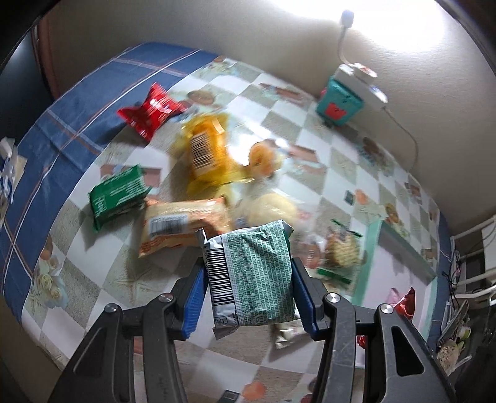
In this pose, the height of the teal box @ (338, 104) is 7.9 cm.
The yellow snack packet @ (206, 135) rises 4.2 cm from the table.
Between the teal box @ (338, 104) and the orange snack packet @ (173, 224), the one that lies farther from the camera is the teal box.
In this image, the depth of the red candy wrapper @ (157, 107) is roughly 20.7 cm.
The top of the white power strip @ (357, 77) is 13.9 cm above the table.
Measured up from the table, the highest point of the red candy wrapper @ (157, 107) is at 4.0 cm.
